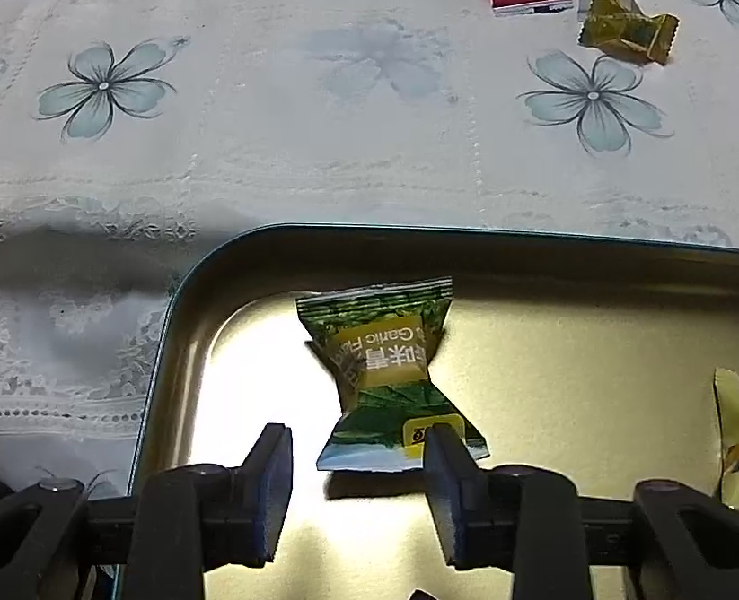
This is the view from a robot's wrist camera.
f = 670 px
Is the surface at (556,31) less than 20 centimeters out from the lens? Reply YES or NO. NO
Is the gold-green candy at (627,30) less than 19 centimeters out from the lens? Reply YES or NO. NO
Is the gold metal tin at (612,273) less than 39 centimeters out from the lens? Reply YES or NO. YES
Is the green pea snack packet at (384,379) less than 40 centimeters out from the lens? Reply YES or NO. YES
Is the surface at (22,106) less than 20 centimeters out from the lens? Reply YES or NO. NO
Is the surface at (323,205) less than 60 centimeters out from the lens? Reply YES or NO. YES
